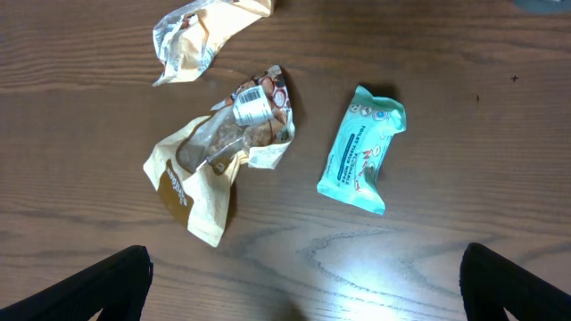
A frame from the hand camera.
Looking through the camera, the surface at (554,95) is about 11.2 in away.
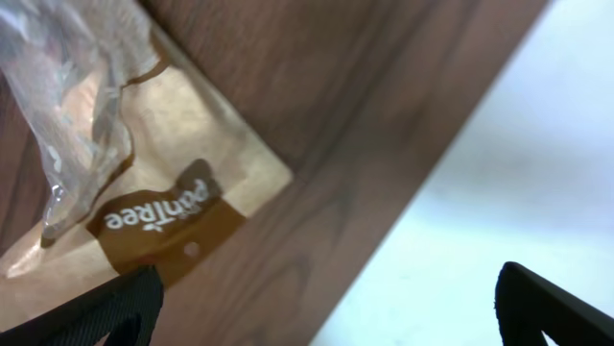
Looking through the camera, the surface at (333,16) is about 7.3 in away.
